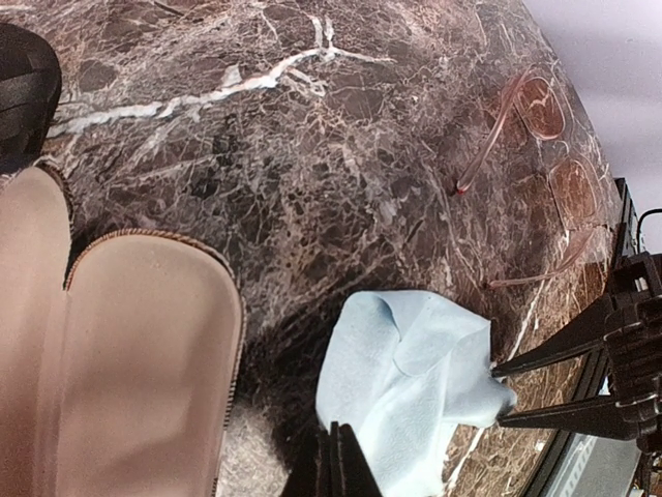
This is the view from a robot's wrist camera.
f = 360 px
how far away is pixel (x=147, y=399) from pixel (x=309, y=379)
Use inches. -> 2.6
which is nearer, pixel (x=564, y=459) or pixel (x=573, y=107) -> pixel (x=564, y=459)
Which of these is closer to the viewer: pixel (x=277, y=273) or pixel (x=386, y=204)? -> pixel (x=277, y=273)
What's the depth of pixel (x=309, y=379) in this frame, in inches? -> 5.5
What's the distance from my viewpoint to pixel (x=400, y=88), in inches? -> 7.4
How far does pixel (x=147, y=399) lie from the point of view of this shot, in inches? -> 4.0
